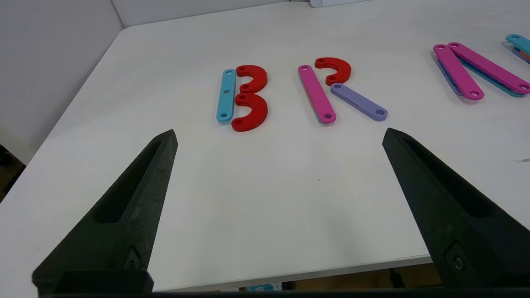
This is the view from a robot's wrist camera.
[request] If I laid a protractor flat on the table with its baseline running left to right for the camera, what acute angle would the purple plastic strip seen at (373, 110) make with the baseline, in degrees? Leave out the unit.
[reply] 56
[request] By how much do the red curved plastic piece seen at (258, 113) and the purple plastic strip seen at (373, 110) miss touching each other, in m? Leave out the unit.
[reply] 0.087
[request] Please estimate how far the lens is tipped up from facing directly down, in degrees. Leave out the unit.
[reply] 43
